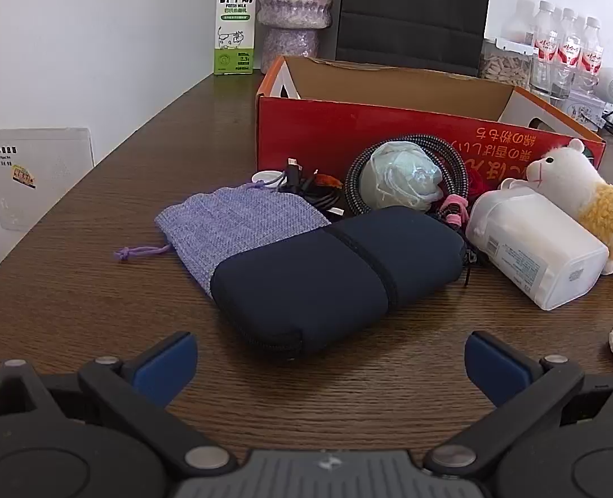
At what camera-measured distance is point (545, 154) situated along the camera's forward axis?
30.8 centimetres

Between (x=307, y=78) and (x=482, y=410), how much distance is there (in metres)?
0.46

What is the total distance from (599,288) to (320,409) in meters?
0.22

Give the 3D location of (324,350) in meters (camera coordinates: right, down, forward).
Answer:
(0.008, 0.050, 0.205)

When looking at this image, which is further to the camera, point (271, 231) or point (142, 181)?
point (142, 181)

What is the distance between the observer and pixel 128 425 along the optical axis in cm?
7.1

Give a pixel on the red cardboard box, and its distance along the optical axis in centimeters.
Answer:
[426,130], 31.9 centimeters

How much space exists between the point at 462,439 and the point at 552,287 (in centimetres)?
19.4

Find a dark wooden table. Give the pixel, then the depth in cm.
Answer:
(54, 283), 22.9 cm

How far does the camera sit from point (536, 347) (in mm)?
208

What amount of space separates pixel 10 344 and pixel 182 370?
0.14 meters

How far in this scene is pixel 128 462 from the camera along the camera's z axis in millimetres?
56

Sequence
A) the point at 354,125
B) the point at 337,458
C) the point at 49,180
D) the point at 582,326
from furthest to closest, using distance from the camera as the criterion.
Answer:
the point at 49,180 → the point at 354,125 → the point at 582,326 → the point at 337,458

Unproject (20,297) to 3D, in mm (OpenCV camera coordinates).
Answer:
(-176, 32, 214)

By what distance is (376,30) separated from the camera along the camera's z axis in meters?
0.64

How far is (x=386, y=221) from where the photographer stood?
0.24 metres

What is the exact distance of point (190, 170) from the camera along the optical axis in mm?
366

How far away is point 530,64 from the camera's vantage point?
2.092 ft

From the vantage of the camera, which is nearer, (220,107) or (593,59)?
(220,107)

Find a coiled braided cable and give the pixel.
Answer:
(353, 183)

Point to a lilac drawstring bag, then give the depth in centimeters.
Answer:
(245,220), 27.0 centimeters

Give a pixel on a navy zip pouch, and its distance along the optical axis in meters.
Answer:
(336, 271), 0.205 meters
